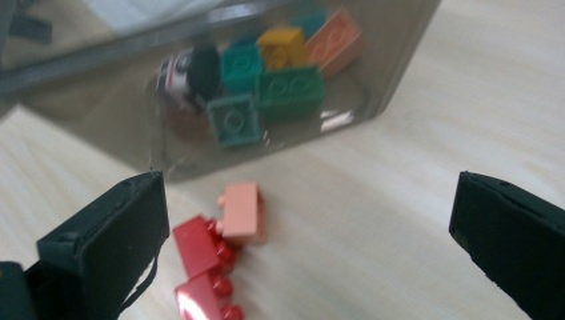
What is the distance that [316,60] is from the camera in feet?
0.460

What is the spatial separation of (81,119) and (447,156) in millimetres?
220

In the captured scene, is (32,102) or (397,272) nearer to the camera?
(32,102)

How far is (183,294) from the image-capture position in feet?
0.494

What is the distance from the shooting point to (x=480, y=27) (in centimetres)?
25.6

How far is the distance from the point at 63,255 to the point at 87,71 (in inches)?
2.75

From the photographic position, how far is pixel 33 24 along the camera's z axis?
31.3cm

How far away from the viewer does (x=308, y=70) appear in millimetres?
144

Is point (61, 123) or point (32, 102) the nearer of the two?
point (32, 102)

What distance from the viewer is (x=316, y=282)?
0.175 metres

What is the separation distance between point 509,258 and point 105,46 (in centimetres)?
13.2

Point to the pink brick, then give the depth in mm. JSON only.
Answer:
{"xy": [240, 211], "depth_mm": 169}

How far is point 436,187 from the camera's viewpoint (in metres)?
0.194

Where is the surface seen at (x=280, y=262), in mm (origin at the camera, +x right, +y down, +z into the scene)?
(-1, 65, 183)

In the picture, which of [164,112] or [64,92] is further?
[164,112]

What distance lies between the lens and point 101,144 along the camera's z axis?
0.151 metres

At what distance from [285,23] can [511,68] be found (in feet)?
0.737

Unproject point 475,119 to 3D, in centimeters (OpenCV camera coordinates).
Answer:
(14.4, -3.0, 21.4)
